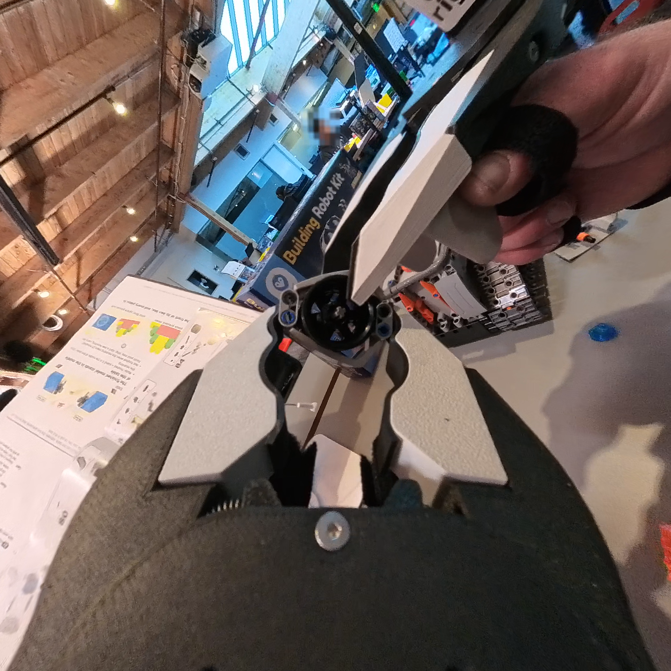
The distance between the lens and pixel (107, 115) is 379 centimeters.
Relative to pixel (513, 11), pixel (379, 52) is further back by 108 centimeters.
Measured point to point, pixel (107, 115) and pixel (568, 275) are 563 centimeters apart.
